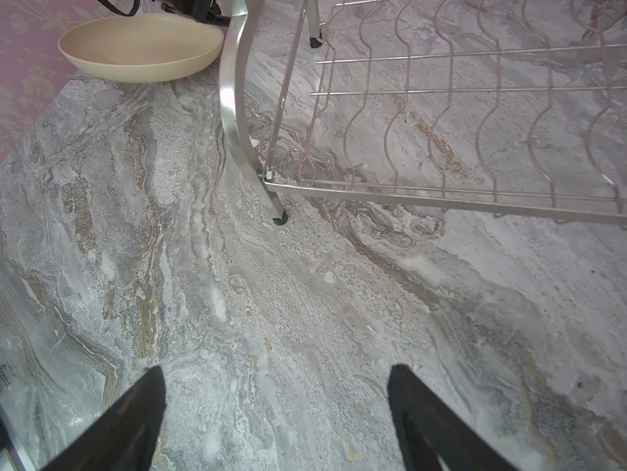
Input: Which direction and how far sideways to align the fingertips with the dish rack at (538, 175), in mm?
Output: Right by 236 millimeters.
Input: Before grasping, in my camera's picture, do I need to go up or down to point straight at the dish rack?
Output: Up.
